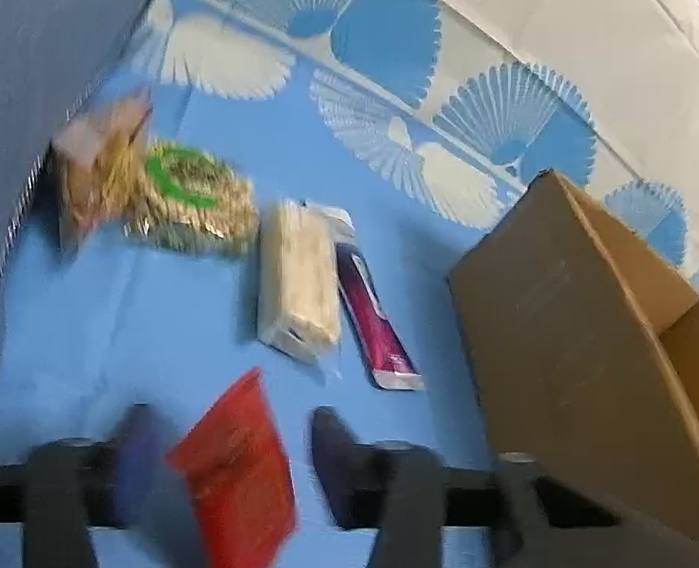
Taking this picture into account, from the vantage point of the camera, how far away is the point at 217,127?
439 millimetres

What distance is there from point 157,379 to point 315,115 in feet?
1.281

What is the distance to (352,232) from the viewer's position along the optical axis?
424 millimetres

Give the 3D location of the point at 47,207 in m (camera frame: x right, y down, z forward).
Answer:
(-0.159, -0.042, 0.275)

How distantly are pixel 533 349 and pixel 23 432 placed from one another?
0.301m

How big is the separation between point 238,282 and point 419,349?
0.445 ft

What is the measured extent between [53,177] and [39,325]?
0.082 metres

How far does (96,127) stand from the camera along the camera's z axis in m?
0.250

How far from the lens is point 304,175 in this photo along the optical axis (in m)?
0.466

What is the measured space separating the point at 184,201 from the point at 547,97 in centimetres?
54.7

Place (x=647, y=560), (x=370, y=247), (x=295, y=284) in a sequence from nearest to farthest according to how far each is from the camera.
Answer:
1. (x=647, y=560)
2. (x=295, y=284)
3. (x=370, y=247)

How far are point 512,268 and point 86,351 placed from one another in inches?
11.92

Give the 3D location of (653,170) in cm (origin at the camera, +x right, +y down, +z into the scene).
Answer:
(47.0, -16.5, 77.7)

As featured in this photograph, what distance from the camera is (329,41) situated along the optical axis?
58.2 cm

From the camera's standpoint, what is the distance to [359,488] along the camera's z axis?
0.100 metres

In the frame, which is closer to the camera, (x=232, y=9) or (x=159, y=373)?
(x=159, y=373)

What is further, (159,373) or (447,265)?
(447,265)

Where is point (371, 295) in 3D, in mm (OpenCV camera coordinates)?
(14, 7, 368)

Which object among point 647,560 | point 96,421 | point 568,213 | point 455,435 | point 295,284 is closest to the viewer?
point 647,560

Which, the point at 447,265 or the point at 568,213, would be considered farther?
the point at 447,265

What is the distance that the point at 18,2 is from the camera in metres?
0.131

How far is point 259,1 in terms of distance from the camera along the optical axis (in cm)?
54.1

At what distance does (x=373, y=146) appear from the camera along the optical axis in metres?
0.592
